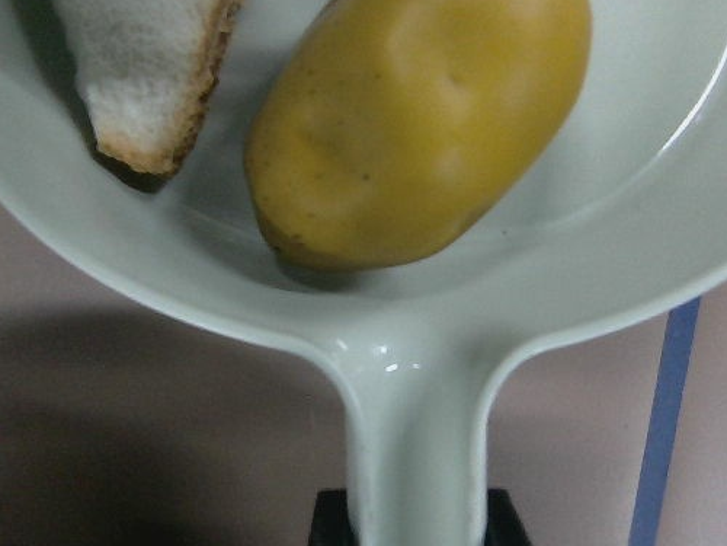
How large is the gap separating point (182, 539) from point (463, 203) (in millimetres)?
167

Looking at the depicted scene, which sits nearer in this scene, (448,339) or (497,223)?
(448,339)

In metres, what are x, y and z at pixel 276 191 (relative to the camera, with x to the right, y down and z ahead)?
(-0.018, -0.017, 0.138)

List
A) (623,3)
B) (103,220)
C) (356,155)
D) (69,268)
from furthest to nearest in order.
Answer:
(69,268) → (623,3) → (103,220) → (356,155)

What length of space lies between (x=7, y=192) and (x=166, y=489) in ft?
0.439

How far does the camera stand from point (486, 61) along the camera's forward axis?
5.24 inches

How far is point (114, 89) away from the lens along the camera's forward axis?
16.7cm

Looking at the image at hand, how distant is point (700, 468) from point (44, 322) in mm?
230

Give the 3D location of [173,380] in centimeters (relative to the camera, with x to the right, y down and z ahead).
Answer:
(-6.3, 3.6, 22.5)

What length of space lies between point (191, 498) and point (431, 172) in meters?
0.156

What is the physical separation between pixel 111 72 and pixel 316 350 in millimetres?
86

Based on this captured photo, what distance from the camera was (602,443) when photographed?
23.5cm

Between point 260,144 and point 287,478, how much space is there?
5.31 inches

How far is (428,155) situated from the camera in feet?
0.444

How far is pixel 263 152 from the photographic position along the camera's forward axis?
0.456 ft

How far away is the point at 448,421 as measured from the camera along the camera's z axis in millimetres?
142

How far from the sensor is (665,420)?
0.234 metres

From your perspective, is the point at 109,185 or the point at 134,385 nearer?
the point at 109,185

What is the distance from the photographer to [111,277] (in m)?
0.137

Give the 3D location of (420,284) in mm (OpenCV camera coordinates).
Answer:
(15, 3, 177)

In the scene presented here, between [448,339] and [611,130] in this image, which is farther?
[611,130]

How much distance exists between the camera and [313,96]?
5.24 inches

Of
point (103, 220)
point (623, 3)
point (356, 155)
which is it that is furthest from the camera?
point (623, 3)
